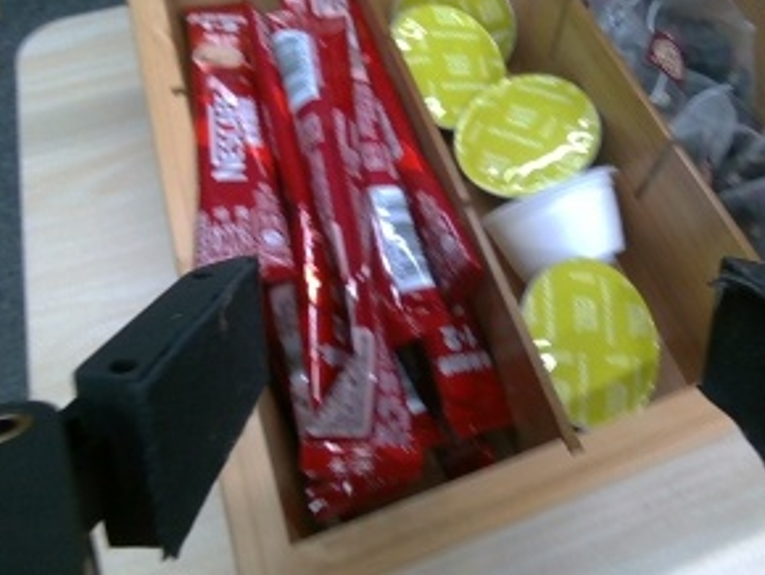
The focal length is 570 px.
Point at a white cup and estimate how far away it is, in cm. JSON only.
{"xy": [552, 225], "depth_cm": 19.0}
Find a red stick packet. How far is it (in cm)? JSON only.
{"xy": [244, 225], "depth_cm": 14.9}
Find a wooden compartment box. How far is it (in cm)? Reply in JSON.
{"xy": [681, 233], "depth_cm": 18.5}
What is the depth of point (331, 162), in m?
0.16
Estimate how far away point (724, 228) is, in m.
0.17
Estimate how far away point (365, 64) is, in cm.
20.1
